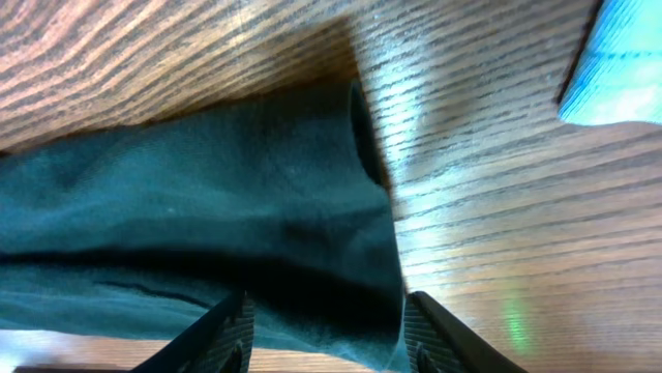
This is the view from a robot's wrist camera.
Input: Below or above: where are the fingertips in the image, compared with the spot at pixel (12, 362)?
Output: In the image, the fingertips are above the spot at pixel (12, 362).
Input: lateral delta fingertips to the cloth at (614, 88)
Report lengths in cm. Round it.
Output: Roughly 6cm to the right for the cloth at (614, 88).
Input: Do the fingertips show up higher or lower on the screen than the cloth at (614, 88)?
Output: The fingertips are lower in the photo.
